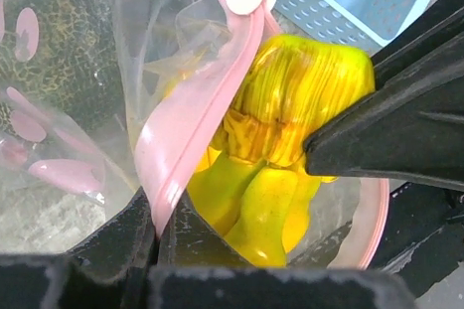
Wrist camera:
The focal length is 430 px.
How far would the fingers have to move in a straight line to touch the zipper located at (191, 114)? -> around 35 millimeters
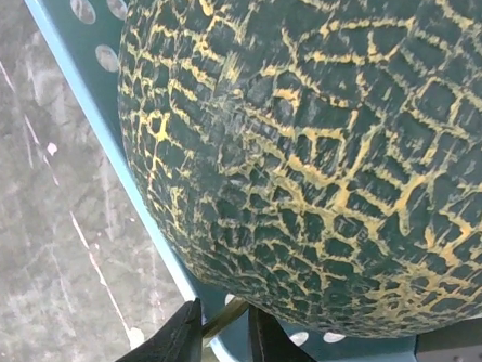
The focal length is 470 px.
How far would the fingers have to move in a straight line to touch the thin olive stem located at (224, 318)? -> around 8 millimeters
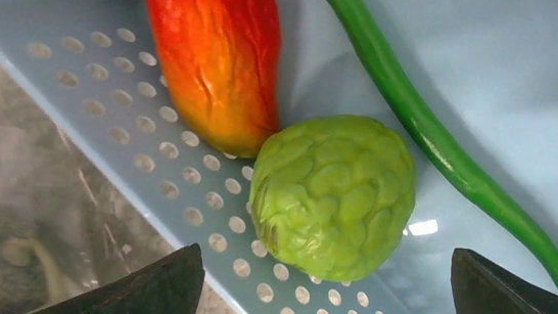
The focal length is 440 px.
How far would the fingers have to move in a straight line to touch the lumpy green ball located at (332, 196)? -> around 26 millimeters
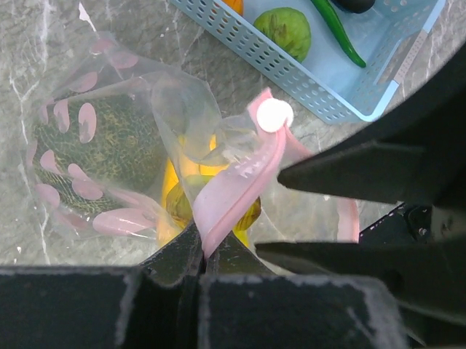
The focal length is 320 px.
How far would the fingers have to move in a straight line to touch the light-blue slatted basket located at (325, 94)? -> around 271 millimeters
